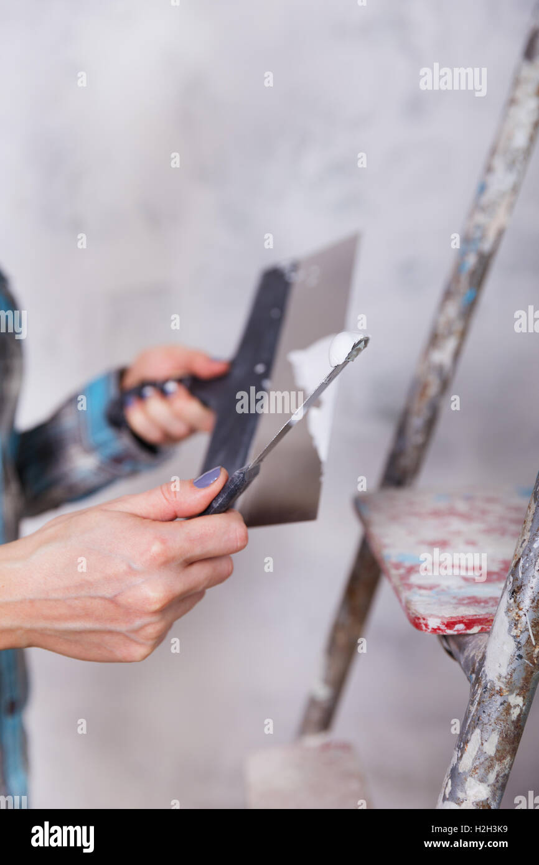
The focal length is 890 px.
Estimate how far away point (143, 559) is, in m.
0.453
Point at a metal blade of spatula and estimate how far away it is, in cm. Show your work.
Position in the image: (299, 378)
Endpoints: (275, 523), (332, 246)
Span in the image = sqrt((332 - 275)^2 + (523 - 246)^2) = 283 px
Actual span: about 18.6 cm
Depth = focal length * actual span / span in the image = 890 * 18.6 / 283 = 58.5 cm
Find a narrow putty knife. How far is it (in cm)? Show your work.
Position in the image: (297, 415)
Endpoints: (211, 512), (367, 337)
Span in the image = sqrt((367 - 211)^2 + (512 - 337)^2) = 234 px
Actual span: about 12.1 cm
Depth = focal length * actual span / span in the image = 890 * 12.1 / 234 = 46.0 cm
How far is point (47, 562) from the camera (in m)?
0.474
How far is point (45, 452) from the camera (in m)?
0.733
